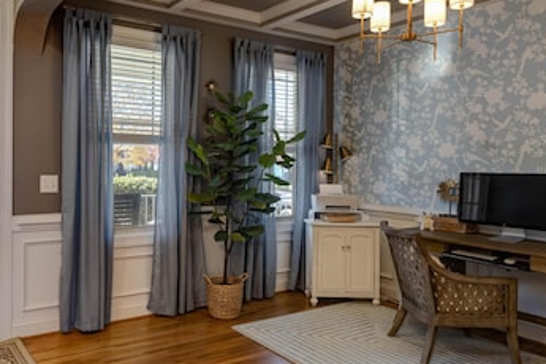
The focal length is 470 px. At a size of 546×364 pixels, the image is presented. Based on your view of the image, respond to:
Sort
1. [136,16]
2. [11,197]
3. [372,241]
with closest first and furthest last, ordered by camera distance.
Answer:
[11,197] < [136,16] < [372,241]

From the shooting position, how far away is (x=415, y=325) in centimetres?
407

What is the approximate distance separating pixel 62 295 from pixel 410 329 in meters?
2.72

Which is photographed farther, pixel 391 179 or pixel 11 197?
pixel 391 179

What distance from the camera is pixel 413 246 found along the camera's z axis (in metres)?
3.24

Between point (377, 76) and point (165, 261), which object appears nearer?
point (165, 261)

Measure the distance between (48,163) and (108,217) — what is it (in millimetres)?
617

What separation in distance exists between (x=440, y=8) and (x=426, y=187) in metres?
2.03

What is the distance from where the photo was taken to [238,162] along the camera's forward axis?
4.30 m

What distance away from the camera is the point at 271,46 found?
181 inches

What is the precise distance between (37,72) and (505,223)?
12.0 feet

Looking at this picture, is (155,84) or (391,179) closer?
(155,84)

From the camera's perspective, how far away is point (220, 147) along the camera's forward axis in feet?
13.0

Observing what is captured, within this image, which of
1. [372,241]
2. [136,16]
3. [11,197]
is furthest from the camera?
[372,241]

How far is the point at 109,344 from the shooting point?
3.30m

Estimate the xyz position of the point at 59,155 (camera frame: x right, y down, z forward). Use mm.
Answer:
(-1641, -200, 3397)

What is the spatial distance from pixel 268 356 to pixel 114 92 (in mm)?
2340

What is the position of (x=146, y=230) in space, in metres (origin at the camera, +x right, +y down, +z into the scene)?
(-1.10, 0.41, 3.94)

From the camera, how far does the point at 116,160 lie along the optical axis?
12.4 ft

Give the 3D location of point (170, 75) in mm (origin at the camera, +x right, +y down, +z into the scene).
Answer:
(-892, -916, 3913)

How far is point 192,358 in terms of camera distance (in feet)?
10.4

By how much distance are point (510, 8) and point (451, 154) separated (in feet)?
3.97

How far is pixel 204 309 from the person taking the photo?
13.8 ft
